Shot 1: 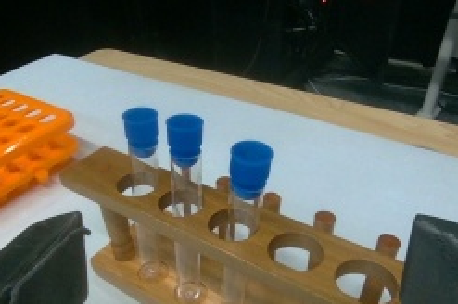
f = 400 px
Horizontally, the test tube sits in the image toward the left.
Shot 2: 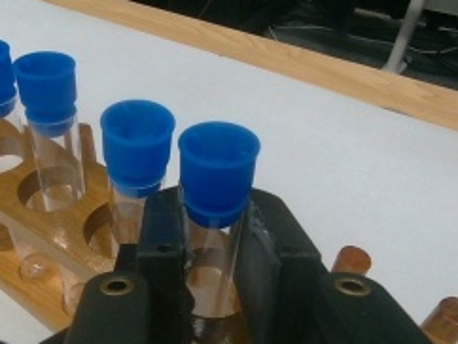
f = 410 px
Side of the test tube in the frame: left.
